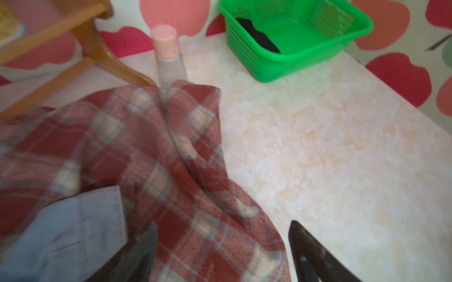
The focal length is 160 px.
- Euclidean distance to the plaid cloth at pixel <113, 139> from fingertips: 9.1 in
